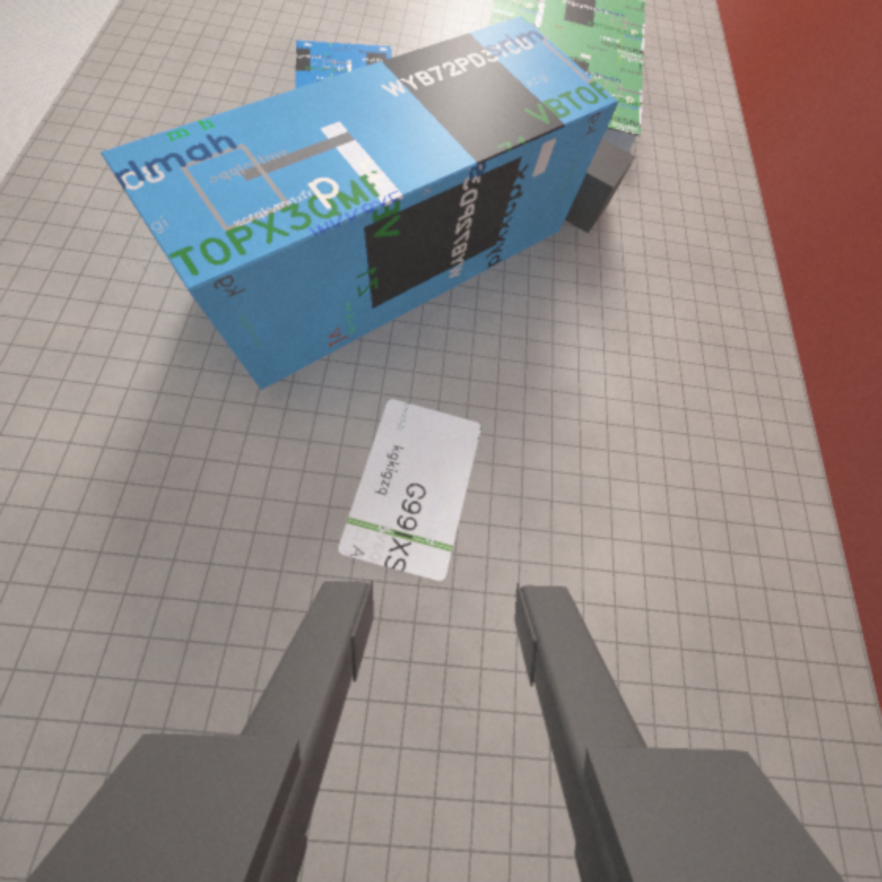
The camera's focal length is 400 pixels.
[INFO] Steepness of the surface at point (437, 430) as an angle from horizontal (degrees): 0
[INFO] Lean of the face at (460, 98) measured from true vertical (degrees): 90
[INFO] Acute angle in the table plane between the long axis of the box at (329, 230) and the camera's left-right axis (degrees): 36
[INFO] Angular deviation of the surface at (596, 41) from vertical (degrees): 90
